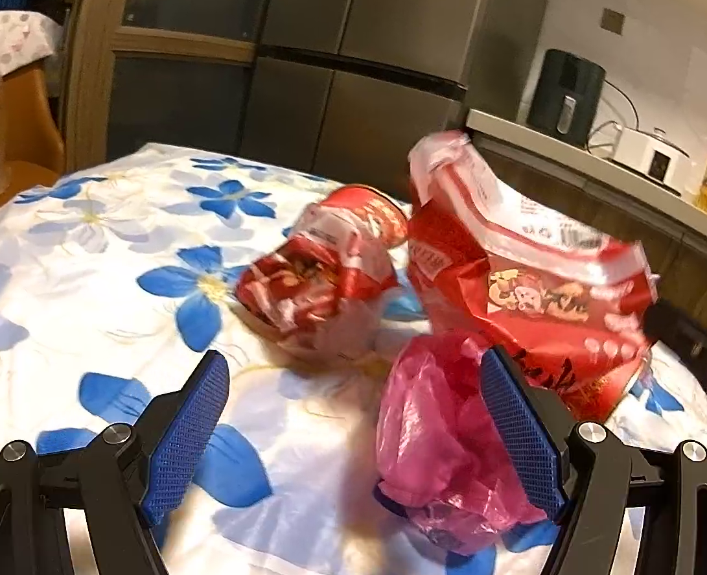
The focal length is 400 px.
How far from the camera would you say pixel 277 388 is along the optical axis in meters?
0.19

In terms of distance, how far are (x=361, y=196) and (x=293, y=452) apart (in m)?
0.22

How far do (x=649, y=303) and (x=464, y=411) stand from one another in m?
0.10

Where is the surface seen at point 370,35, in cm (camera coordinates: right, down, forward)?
(4.5, -64.5, 87.1)

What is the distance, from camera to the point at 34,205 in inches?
10.27

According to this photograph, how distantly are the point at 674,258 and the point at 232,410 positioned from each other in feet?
3.33

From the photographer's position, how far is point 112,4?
68.7 centimetres

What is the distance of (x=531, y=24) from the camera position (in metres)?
1.03

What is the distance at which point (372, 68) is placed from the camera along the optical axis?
0.90m

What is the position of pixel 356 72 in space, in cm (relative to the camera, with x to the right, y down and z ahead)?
(0.8, -56.3, 93.0)

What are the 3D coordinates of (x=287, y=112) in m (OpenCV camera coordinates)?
(-0.202, -0.526, 1.103)

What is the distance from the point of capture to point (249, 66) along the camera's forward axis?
1.17 metres

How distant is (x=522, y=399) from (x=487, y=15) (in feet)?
3.26

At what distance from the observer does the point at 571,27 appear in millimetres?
1078

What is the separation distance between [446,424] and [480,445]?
17 millimetres

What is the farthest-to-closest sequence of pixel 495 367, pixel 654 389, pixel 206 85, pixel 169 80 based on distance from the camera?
1. pixel 206 85
2. pixel 169 80
3. pixel 654 389
4. pixel 495 367

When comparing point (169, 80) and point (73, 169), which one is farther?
point (169, 80)

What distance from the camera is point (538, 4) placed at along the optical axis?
3.312 ft

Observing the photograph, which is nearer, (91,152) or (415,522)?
(415,522)

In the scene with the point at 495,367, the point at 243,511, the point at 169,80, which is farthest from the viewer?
the point at 169,80

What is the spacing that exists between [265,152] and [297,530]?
122.4 centimetres

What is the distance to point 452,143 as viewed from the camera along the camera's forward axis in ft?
0.52

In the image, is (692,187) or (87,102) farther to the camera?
(692,187)
